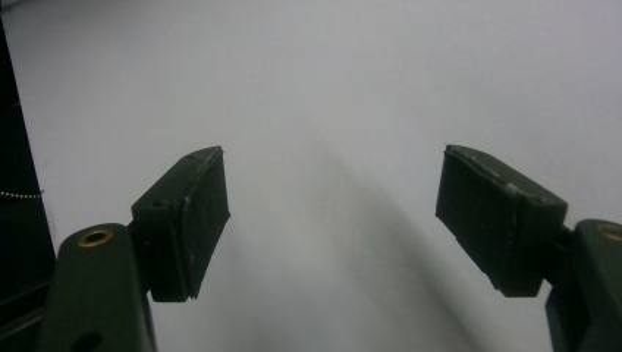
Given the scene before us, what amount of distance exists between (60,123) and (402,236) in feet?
0.749

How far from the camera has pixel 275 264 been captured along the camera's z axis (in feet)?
0.454

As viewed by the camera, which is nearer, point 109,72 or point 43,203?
point 43,203

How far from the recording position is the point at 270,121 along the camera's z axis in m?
0.174

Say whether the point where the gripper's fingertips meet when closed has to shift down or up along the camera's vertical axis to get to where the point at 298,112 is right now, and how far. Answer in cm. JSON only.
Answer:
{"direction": "up", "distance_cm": 4.1}

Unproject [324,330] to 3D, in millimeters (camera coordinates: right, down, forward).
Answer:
(6, 60, 122)

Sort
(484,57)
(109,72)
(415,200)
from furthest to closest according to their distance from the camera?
1. (109,72)
2. (484,57)
3. (415,200)

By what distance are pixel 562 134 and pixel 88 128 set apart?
26.1 cm

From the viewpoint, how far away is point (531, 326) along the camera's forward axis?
0.109 meters

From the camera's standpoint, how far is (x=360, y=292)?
0.126 m

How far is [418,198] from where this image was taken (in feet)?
0.451

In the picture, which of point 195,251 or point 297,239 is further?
point 297,239

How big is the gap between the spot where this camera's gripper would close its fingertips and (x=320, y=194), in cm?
3.6

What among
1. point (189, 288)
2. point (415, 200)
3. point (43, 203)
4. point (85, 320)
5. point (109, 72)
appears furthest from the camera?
point (109, 72)

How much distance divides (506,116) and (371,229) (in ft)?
0.268

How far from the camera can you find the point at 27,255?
168 mm

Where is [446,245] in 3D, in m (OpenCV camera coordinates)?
(0.054, 0.028, 0.127)

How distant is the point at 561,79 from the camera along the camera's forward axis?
5.80 inches

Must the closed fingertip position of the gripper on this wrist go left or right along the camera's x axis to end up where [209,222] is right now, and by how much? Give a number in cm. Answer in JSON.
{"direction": "left", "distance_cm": 3.7}

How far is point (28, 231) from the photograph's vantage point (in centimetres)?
17.6

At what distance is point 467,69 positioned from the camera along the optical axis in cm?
16.1

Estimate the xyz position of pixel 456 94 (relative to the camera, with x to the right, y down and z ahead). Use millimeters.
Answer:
(72, -40, 156)

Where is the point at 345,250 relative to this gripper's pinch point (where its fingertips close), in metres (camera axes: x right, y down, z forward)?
(0.006, 0.025, 0.022)

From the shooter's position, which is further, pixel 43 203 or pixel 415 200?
pixel 43 203

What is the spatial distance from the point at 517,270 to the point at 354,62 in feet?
0.454

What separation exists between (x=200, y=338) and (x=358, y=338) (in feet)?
0.214
